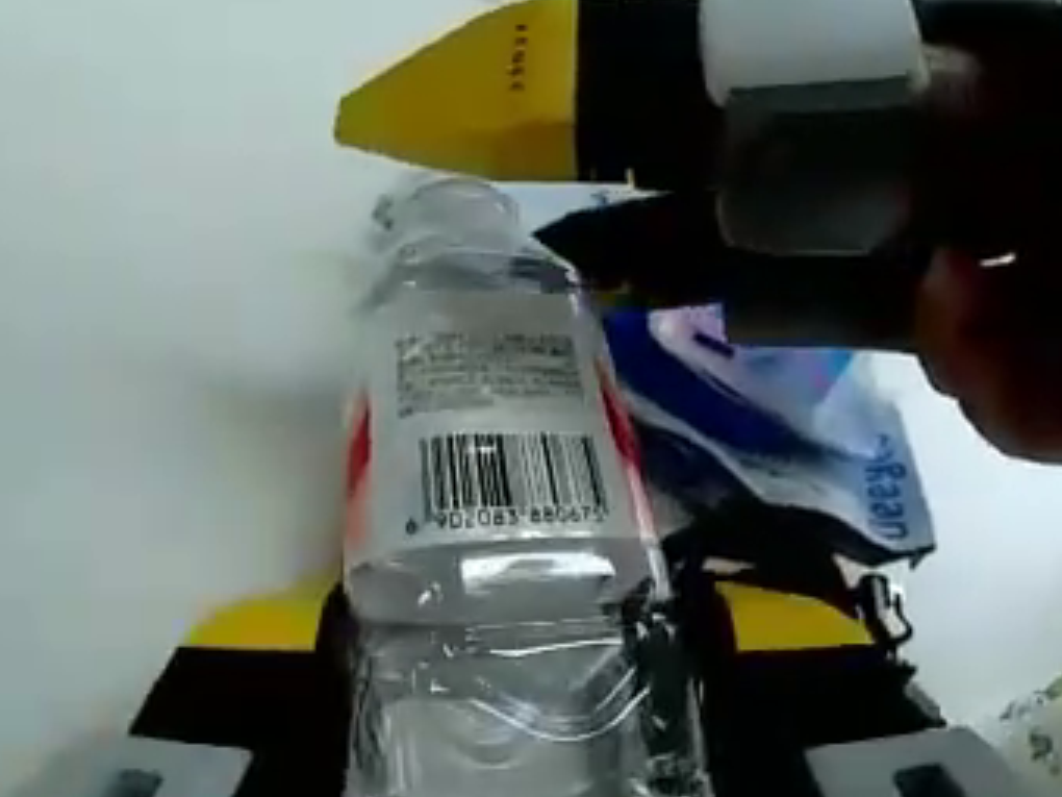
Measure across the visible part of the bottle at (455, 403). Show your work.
Physical span ≈ 4.5 cm
Edges: (357, 403), (620, 403)
Span in pixels = 620 - 357 = 263 px
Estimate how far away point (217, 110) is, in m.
0.203
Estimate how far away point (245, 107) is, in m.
0.212
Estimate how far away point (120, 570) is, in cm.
10.7
